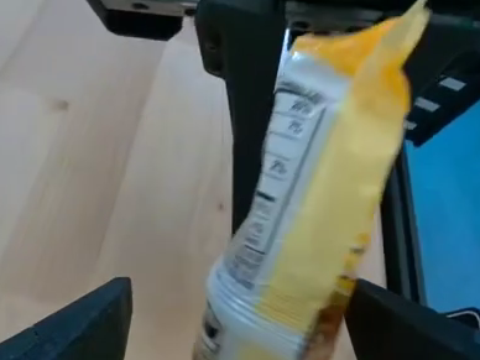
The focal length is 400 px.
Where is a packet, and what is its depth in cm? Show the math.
Position in the image: (282, 275)
Edges: (254, 200), (369, 239)
Size in pixels = sqrt((369 - 254)^2 + (239 - 200)^2) = 121 px
Real size ≈ 2.5 cm
Distance from the camera = focal length * real size / size in pixels = 400 * 2.5 / 121 = 8.3 cm
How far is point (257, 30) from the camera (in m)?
0.128
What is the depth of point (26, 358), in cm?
6.3
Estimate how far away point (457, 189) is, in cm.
164.4
